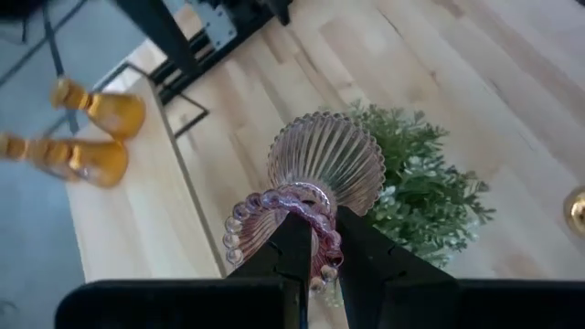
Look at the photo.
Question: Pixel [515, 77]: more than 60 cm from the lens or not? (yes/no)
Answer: No.

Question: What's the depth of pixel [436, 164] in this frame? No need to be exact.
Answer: About 23 cm.

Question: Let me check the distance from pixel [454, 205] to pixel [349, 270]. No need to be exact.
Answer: About 19 cm.

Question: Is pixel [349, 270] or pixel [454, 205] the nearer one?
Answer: Pixel [349, 270].

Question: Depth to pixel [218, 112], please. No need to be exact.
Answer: About 55 cm.

